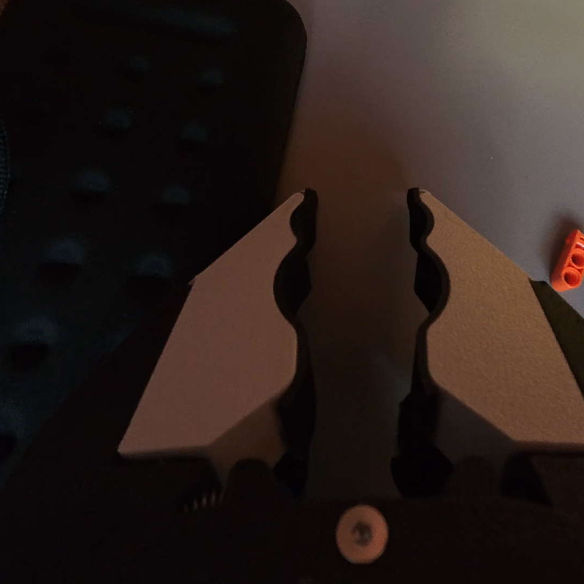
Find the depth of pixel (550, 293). 8.3 centimetres
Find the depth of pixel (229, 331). 8.8 centimetres
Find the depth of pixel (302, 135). 15.8 centimetres
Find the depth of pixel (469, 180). 15.3 centimetres
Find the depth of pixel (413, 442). 13.9 centimetres
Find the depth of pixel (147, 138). 13.9 centimetres
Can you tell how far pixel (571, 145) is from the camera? 15.3 centimetres
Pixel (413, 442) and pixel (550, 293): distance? 7.3 centimetres
